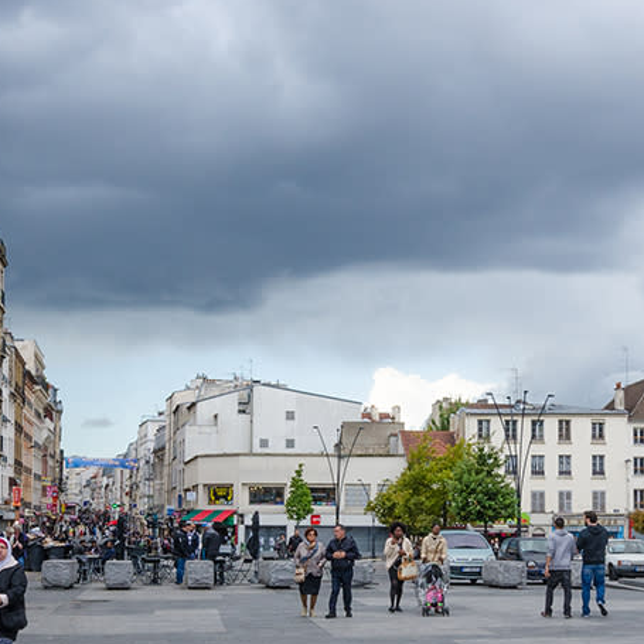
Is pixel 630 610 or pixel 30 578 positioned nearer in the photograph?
pixel 630 610

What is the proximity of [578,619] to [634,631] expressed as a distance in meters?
2.97

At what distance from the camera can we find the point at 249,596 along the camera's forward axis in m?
32.7

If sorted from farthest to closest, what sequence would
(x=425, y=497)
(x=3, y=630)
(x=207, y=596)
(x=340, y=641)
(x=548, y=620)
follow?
(x=425, y=497)
(x=207, y=596)
(x=548, y=620)
(x=340, y=641)
(x=3, y=630)

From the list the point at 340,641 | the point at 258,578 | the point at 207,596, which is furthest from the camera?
the point at 258,578

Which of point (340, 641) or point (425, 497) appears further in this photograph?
point (425, 497)

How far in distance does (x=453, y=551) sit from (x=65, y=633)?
798 inches

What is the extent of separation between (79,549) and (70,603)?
16.4 m

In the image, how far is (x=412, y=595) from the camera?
33.7 m

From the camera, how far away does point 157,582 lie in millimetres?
38154

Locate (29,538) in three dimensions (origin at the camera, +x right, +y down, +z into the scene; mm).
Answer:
(-8929, 6599, 43433)

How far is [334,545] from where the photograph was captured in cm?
2531

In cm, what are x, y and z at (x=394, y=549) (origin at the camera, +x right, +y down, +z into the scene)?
(135, 426, 2651)

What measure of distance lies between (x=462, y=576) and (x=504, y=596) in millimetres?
7587

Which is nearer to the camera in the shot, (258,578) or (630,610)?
(630,610)

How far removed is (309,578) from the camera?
963 inches

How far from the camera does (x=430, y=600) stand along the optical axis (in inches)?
973

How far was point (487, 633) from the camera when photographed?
21.0 metres

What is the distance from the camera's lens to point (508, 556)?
43.5 metres

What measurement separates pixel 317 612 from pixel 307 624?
11.8 ft

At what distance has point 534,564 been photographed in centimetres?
3958

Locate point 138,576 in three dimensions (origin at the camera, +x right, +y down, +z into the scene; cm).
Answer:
(-531, 735, 4109)

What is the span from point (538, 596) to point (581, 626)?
10.4m
